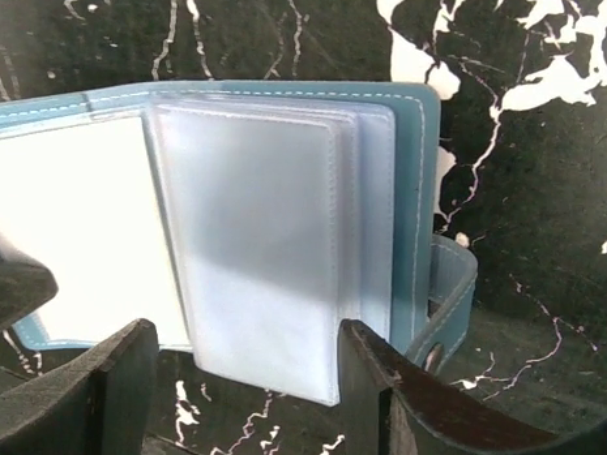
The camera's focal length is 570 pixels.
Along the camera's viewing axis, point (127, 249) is 0.190 metres out.
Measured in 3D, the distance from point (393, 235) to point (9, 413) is 0.104 metres.
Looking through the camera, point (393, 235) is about 0.155 metres away.
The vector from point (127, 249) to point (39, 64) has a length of 0.065 metres.
